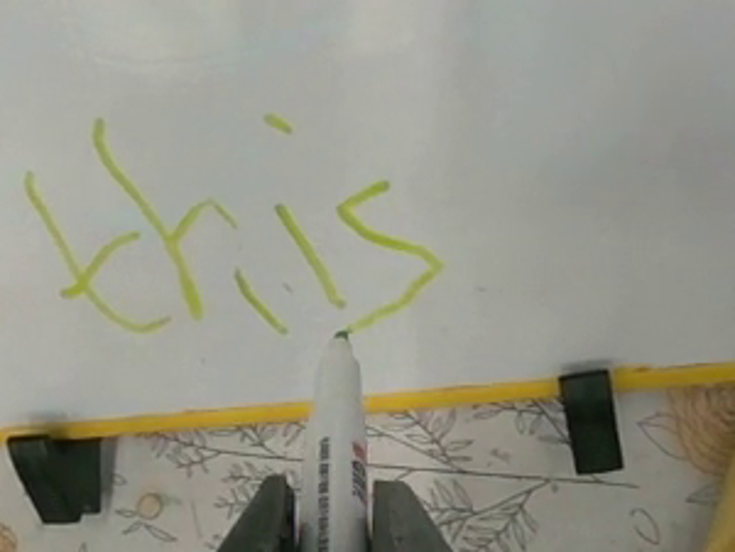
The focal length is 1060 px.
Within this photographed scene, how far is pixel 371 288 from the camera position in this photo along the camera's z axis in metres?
0.27

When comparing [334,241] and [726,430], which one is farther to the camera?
[726,430]

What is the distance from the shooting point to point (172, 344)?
0.29 meters

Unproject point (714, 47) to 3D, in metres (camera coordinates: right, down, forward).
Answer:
(0.071, -0.046, 0.223)

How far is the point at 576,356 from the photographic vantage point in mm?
272

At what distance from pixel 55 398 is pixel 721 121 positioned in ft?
0.64

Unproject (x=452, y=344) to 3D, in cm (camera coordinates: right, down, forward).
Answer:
(2.2, 1.8, 27.5)

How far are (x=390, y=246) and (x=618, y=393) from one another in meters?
0.09

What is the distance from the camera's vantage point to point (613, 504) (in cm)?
29.1

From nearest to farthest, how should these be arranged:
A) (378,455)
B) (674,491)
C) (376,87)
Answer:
(376,87) < (674,491) < (378,455)

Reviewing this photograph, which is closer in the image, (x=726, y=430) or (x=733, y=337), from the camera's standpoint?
(x=733, y=337)

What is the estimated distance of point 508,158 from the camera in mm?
244

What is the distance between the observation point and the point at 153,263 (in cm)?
27.5

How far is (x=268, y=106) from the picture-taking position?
0.805 feet

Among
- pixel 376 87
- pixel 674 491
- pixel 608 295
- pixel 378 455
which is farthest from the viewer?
pixel 378 455

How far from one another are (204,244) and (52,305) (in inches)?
2.00

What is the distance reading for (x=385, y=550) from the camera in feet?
0.37

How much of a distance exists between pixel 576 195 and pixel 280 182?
6.9 centimetres

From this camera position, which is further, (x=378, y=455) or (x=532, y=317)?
(x=378, y=455)

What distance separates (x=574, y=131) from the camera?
23.8cm

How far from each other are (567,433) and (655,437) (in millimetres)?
24

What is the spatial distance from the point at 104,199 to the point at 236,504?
106mm

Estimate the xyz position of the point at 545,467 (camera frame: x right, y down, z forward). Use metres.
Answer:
(0.050, 0.055, 0.299)
